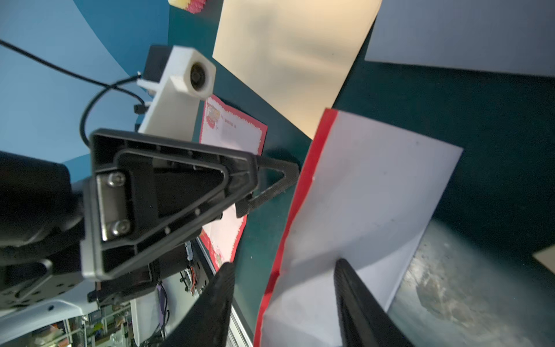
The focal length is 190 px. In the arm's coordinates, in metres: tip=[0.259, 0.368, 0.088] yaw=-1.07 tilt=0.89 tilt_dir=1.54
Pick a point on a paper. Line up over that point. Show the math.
Paper: pixel (288, 45)
Where the gripper would land: (278, 274)
Gap right in the image ≈ -0.064 m (as if seen from straight overhead; perspective puts the point's pixel right of the landing spot)
Gap up in the image ≈ 0.149 m
Image right, in the arm's axes = (cos(yaw), sin(yaw)) = (cos(-1.07), sin(-1.07)) = (0.480, -0.877)
Image up, in the arm's axes = (-sin(yaw), cos(yaw)) = (0.877, 0.480)
Move = gap right * image right + gap up * image up = -0.064 * (0.480, -0.877) + 0.149 * (0.877, 0.480) = (0.100, 0.128) m
Target = tip + move = (0.259, 0.368) + (0.100, 0.128) = (0.359, 0.496) m
Length of the move = sqrt(0.100^2 + 0.128^2) = 0.162 m
Lined up already (within 0.02 m)? 0.162 >= 0.02, so no
